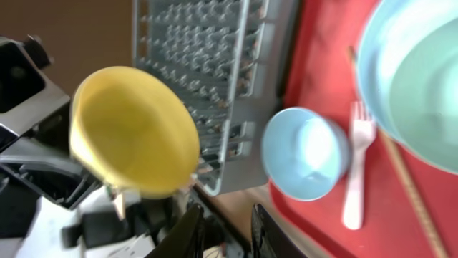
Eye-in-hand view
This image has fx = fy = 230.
[request] What's the left-right, up-down, front-back correction to get the jaws on the chopstick at (x=430, y=231)?
[reply] right: 20.1 cm, then down: 11.6 cm, then forward: 9.4 cm
[request] Please find the distance between the white fork and the gripper's fingertips.
[reply] approx. 23.7 cm
